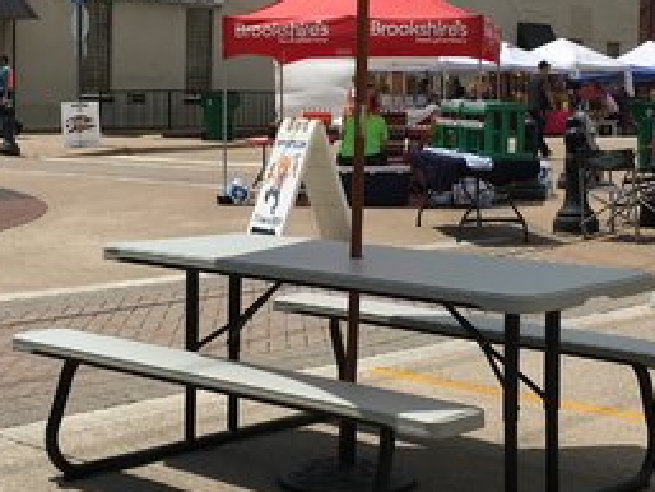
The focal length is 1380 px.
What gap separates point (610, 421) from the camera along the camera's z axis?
6.24 meters

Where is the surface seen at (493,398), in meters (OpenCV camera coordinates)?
(0.80, 0.73, 6.67)

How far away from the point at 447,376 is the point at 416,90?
29134 millimetres

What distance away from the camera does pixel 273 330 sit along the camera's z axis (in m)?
8.57

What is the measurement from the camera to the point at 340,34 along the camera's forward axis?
50.0 feet

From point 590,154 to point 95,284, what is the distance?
5722 mm

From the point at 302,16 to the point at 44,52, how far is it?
67.1ft

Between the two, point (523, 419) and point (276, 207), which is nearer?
point (523, 419)

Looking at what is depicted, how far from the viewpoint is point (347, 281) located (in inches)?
184

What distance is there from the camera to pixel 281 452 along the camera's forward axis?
226 inches

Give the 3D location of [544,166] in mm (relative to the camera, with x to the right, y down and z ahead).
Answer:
(2614, -956, 16577)

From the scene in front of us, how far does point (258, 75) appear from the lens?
133 ft

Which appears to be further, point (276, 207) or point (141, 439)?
point (276, 207)

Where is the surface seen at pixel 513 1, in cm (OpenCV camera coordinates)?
(669, -880, 4913)

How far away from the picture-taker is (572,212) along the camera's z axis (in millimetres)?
13648

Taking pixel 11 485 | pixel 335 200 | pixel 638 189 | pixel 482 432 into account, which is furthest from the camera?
pixel 638 189

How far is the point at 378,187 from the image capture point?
16187 millimetres

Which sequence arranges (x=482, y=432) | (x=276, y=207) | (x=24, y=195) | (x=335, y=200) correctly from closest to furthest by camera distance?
(x=482, y=432), (x=335, y=200), (x=276, y=207), (x=24, y=195)

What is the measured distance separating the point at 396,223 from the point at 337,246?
9057 millimetres

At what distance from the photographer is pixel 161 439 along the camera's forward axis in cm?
588

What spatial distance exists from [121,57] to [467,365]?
98.7 ft

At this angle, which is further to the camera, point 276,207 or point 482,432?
point 276,207

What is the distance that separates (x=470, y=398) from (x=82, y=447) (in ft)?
6.37
